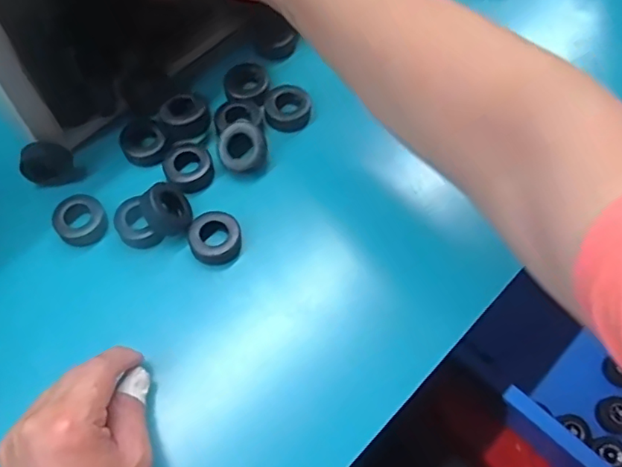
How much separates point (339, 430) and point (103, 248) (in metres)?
0.21

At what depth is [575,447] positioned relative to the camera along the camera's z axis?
0.51m

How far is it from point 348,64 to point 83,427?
262mm

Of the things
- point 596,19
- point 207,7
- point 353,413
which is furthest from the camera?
point 596,19

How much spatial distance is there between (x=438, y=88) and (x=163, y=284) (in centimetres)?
21.9

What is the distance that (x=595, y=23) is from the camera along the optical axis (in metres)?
0.55

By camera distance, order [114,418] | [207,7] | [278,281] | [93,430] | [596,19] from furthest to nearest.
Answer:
[596,19]
[207,7]
[278,281]
[114,418]
[93,430]

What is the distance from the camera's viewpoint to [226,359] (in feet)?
1.15

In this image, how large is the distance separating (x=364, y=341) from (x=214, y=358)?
0.10 meters

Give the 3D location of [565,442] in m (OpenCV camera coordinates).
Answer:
(0.230, 0.193, 0.514)

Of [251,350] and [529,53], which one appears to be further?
[251,350]

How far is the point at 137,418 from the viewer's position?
0.30 m

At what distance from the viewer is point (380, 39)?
32.2cm

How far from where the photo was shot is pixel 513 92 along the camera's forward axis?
290mm

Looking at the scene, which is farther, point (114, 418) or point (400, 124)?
point (400, 124)

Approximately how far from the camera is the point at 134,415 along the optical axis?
0.30 m

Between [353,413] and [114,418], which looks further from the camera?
[353,413]

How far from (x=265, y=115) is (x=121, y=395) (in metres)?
0.24

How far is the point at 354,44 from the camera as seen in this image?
33.7 centimetres

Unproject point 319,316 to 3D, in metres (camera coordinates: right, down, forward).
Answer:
(0.004, 0.056, 0.362)

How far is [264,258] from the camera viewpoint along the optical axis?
1.254 ft

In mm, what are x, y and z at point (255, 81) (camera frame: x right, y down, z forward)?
(-50, -126, 464)

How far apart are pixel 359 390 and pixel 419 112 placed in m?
0.17
